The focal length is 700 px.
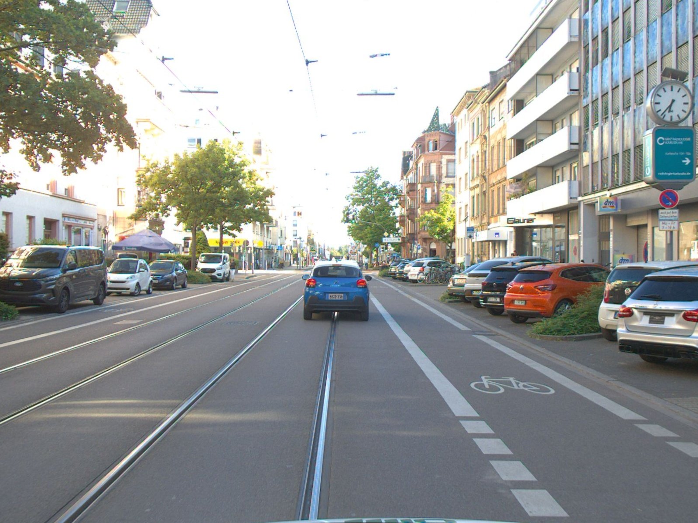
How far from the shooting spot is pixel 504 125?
5449 centimetres

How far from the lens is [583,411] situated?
290 inches

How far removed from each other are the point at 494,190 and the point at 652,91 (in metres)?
42.1

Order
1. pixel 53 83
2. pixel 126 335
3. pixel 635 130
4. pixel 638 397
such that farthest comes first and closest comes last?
pixel 635 130
pixel 53 83
pixel 126 335
pixel 638 397

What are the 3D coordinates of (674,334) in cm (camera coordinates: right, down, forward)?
(446, 95, 957)

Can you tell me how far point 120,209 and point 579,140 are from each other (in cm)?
3416

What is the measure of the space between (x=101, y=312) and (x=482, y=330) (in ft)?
39.2

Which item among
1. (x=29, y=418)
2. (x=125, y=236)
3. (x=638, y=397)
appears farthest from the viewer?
(x=125, y=236)

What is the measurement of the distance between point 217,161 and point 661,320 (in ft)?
123

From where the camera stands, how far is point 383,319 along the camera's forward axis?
61.0ft

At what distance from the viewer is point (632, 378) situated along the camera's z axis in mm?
9385

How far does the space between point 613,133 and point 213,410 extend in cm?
2957

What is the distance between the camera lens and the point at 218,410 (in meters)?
7.22

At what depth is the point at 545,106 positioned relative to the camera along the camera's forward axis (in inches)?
1625

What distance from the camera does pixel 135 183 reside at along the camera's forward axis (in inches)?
2127

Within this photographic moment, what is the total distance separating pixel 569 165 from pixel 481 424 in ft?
119

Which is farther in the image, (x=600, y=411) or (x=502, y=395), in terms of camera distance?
(x=502, y=395)

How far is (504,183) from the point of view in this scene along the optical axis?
179ft

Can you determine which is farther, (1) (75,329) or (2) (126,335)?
(1) (75,329)

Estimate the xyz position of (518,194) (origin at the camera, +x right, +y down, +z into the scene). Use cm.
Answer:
(1163, -441, 4807)

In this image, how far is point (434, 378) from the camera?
30.2ft

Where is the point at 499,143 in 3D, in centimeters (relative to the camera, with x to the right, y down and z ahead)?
(1223, -914, 5693)

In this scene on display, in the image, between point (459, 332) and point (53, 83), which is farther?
point (53, 83)
